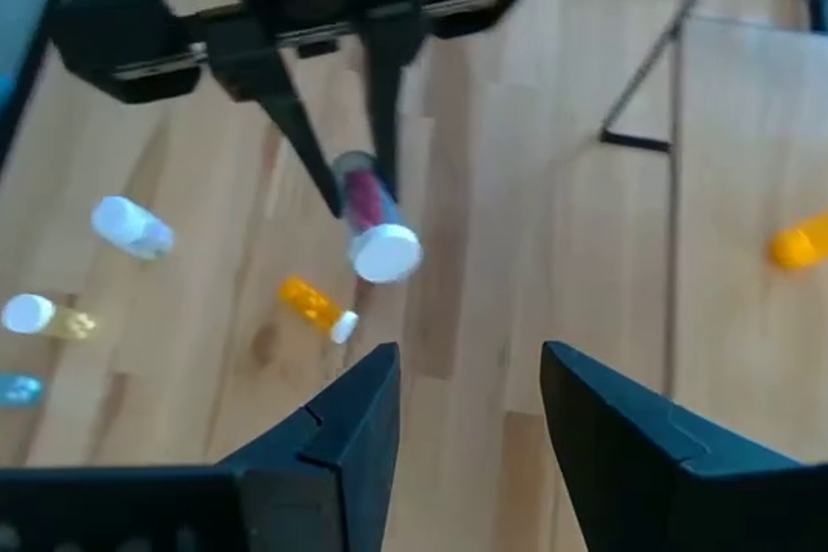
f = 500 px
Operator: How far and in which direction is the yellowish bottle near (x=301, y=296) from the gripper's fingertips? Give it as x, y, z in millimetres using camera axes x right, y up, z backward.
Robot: (-115, 2, -289)
